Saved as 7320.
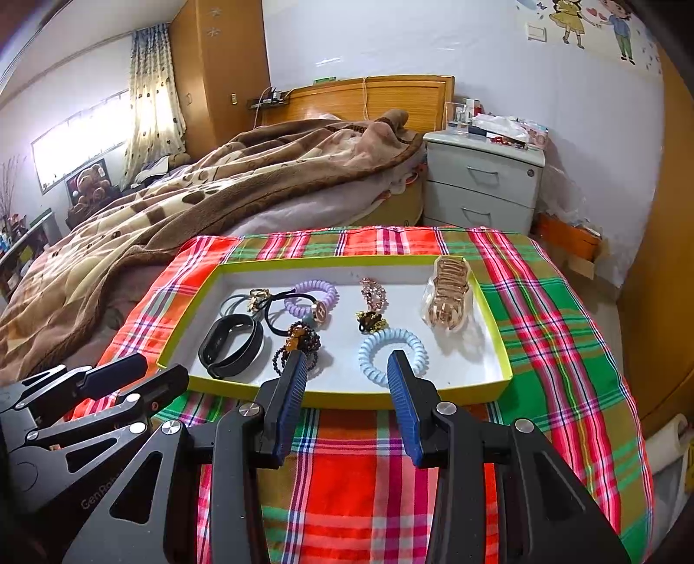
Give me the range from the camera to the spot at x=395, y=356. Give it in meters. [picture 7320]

0.113 meters

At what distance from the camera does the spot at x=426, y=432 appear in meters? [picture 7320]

0.071 meters

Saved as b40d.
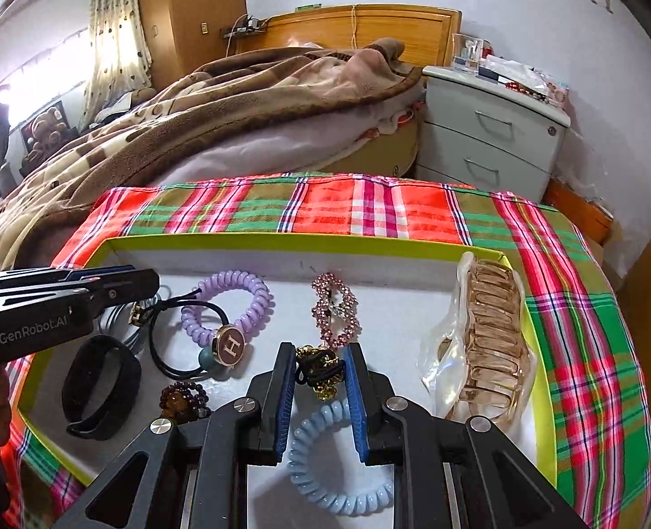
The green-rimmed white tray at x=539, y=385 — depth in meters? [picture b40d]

0.086 meters

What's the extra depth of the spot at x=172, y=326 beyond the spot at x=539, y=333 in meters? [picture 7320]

0.052 meters

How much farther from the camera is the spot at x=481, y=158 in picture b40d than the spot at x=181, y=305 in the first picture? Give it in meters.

0.323 meters

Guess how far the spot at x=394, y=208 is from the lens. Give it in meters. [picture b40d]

0.208 meters

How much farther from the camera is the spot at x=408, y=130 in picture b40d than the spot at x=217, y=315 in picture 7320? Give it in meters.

0.424 meters

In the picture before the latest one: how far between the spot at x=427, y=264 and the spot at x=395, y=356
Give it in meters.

0.176 meters

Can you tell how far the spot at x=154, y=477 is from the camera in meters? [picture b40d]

0.039 meters

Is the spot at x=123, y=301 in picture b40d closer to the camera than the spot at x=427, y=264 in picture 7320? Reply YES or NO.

YES

